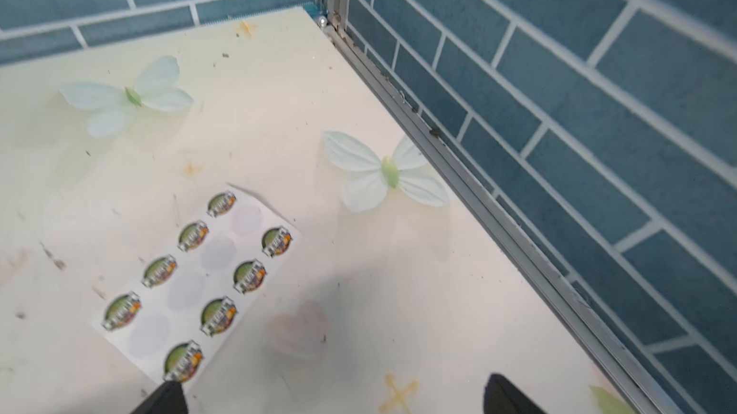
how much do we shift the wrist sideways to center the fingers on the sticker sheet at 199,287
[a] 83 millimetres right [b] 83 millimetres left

[b] 83 millimetres left

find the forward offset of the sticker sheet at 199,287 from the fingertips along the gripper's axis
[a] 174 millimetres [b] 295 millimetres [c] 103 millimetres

[c] 103 millimetres

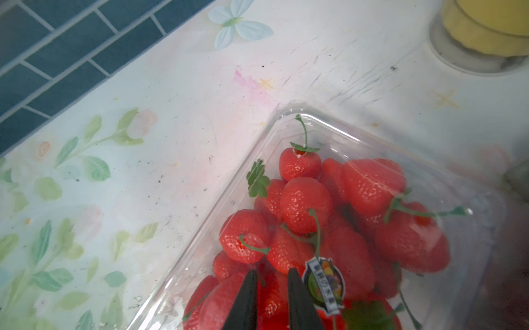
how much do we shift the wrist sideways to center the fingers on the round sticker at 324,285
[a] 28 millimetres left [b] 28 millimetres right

[b] 28 millimetres right

